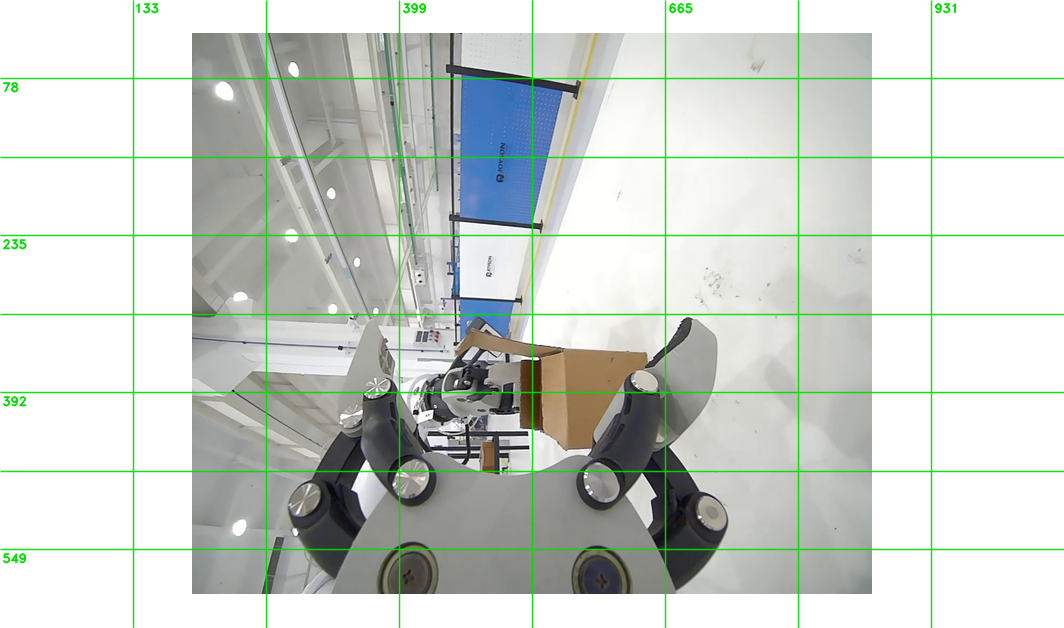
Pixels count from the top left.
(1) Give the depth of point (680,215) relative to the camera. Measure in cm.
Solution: 20
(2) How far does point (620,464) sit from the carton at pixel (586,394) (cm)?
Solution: 15
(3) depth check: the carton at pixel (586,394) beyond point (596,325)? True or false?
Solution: False.
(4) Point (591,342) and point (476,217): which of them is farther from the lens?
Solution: point (476,217)
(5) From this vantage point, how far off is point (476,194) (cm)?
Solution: 260
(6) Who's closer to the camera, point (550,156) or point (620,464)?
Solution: point (620,464)
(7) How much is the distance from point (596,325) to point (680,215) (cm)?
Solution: 18
